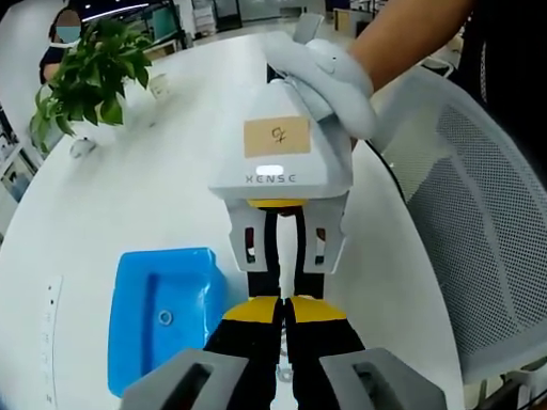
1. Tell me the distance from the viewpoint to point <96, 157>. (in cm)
around 47 cm
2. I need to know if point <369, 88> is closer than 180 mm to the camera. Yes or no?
yes
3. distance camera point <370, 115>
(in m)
around 0.08 m
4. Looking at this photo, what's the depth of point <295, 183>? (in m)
around 0.08 m
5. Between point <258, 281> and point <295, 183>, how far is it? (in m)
around 0.11 m
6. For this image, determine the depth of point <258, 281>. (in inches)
around 7 in
